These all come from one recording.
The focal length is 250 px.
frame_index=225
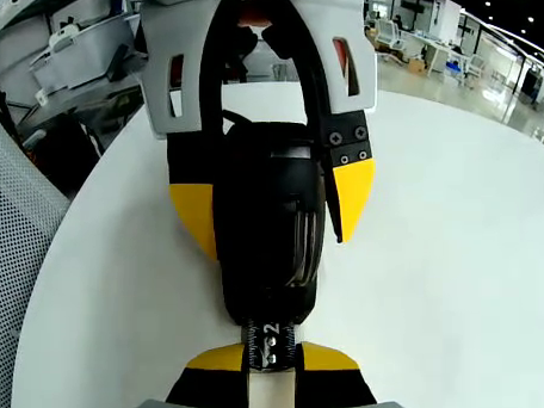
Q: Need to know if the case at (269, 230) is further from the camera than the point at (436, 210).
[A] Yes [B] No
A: [B] No
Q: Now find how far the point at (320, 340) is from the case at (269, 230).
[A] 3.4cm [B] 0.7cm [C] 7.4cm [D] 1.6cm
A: [C] 7.4cm
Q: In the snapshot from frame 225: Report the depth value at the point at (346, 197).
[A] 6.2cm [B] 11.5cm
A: [B] 11.5cm
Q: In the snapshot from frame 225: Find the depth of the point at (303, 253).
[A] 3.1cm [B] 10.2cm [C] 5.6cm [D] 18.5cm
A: [B] 10.2cm
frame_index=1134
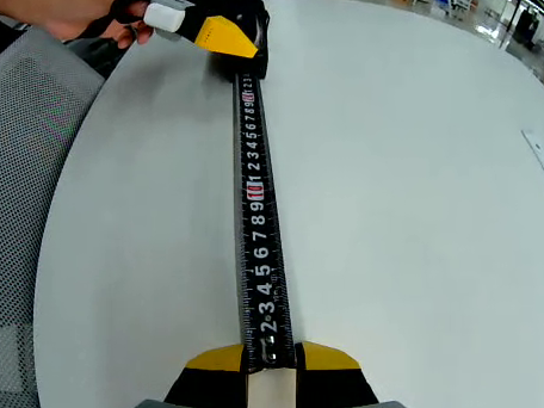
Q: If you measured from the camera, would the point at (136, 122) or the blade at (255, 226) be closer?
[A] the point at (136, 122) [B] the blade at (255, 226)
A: [B] the blade at (255, 226)
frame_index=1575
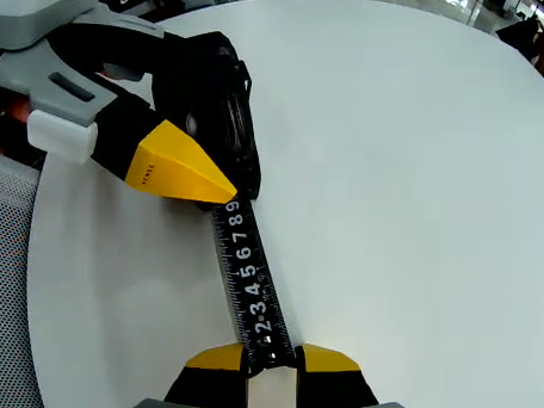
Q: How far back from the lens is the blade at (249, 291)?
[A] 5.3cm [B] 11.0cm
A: [B] 11.0cm
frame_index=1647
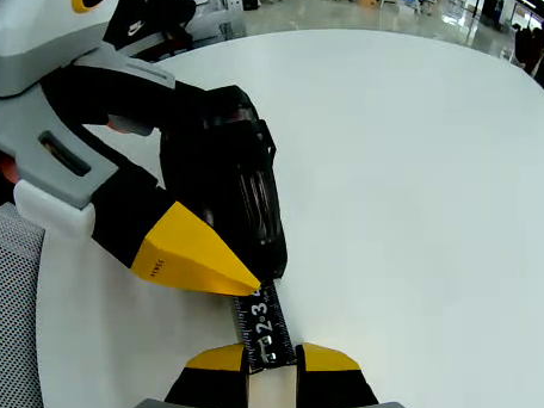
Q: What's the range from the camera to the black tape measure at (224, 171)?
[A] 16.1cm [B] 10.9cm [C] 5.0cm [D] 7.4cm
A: [B] 10.9cm
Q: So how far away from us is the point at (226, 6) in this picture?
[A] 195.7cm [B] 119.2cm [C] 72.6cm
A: [C] 72.6cm
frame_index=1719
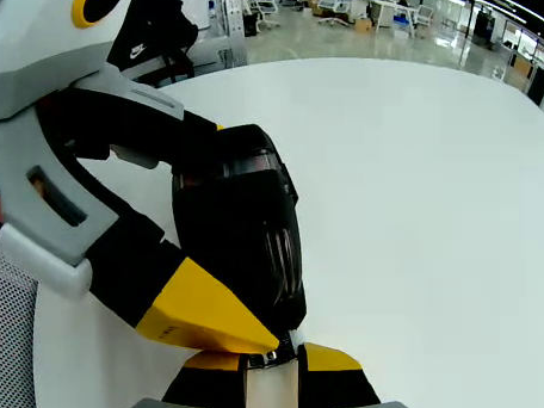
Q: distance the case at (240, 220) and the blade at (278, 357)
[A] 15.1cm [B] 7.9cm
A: [B] 7.9cm
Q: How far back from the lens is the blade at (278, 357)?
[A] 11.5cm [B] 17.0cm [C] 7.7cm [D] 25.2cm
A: [A] 11.5cm
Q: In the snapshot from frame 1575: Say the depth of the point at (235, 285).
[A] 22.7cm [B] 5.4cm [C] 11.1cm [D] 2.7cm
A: [C] 11.1cm
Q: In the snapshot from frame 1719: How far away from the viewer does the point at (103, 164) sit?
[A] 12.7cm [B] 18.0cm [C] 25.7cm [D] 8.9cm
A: [C] 25.7cm
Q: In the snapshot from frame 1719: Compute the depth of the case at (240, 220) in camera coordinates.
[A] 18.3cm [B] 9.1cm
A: [B] 9.1cm
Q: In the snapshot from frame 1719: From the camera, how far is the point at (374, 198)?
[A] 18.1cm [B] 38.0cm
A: [A] 18.1cm
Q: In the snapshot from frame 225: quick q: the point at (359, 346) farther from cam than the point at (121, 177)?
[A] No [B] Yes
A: [A] No
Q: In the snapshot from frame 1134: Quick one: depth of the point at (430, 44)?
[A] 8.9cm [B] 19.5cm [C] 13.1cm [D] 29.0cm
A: [D] 29.0cm
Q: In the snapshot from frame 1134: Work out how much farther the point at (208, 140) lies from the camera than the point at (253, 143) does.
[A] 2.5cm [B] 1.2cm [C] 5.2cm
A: [A] 2.5cm
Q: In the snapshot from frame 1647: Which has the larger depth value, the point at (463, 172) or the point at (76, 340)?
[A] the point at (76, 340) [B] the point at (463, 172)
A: [B] the point at (463, 172)
